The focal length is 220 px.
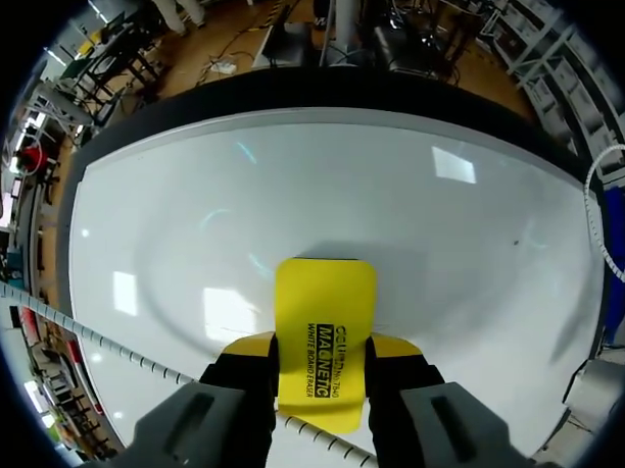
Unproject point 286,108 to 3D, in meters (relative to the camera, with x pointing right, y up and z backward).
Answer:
(-0.021, 0.096, -0.144)

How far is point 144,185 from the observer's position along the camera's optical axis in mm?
147

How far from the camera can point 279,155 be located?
0.454 ft

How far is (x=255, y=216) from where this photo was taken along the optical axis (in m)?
0.134

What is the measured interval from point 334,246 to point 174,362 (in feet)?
0.523

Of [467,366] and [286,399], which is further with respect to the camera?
[467,366]

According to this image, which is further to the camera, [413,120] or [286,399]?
[413,120]

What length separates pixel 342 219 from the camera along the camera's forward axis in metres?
0.130

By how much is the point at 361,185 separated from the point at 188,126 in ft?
0.510

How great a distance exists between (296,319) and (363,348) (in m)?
0.035

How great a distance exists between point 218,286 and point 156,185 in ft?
0.344

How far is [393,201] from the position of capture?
12.9cm

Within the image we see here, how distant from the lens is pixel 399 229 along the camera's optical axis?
126 mm

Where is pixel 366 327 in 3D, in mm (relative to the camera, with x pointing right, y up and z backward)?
(25, -44, -93)

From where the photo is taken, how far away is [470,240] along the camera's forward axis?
0.398 ft

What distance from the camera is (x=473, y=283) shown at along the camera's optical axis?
11.7cm

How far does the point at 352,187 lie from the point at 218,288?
4.31 inches

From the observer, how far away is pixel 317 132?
0.455 ft

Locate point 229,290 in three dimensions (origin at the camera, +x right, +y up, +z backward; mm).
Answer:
(-54, -36, -129)

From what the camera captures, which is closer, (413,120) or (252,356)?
(252,356)

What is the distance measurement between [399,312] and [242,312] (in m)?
0.100
